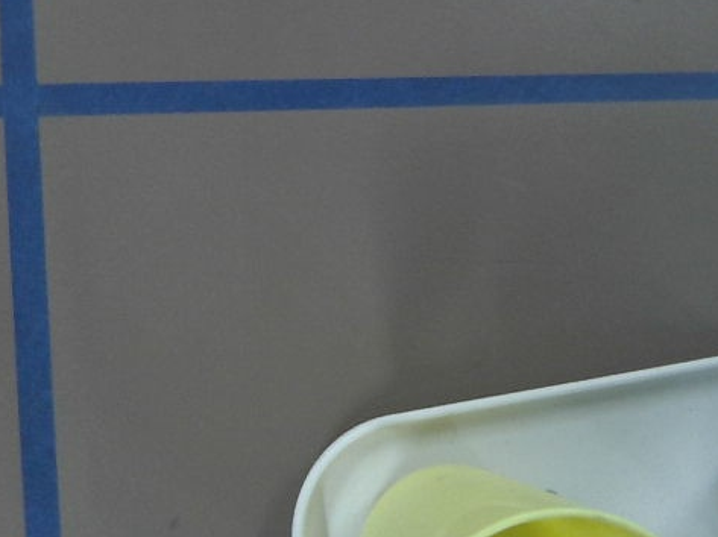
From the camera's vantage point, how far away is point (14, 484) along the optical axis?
20.6cm

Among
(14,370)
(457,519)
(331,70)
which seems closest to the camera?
(457,519)

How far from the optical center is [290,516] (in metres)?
0.220

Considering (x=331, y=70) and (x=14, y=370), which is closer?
(x=14, y=370)

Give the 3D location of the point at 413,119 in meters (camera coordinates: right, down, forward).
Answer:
(0.018, -0.049, 0.232)

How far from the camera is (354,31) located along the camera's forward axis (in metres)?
0.230

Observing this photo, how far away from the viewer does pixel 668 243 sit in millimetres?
247

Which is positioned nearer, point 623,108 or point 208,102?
point 208,102

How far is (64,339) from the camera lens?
0.210 meters

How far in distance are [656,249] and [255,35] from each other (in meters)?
0.153

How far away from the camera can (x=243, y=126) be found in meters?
0.222

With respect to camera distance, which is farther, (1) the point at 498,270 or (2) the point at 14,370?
(1) the point at 498,270

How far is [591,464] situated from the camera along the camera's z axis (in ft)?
0.778

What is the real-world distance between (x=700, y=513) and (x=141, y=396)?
7.55 inches

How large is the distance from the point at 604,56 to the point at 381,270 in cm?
10.8

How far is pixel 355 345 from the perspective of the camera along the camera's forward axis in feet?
0.740

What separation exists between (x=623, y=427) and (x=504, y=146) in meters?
0.103

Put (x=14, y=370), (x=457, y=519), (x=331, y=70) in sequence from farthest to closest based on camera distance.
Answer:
(x=331, y=70)
(x=14, y=370)
(x=457, y=519)

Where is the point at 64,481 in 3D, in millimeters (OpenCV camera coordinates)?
(-88, 64, 208)

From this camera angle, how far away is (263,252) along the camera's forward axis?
222 millimetres

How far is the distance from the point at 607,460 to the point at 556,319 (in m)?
0.051

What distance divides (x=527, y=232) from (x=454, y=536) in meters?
0.112

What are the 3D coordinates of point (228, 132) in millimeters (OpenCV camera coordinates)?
(-41, -43, 221)
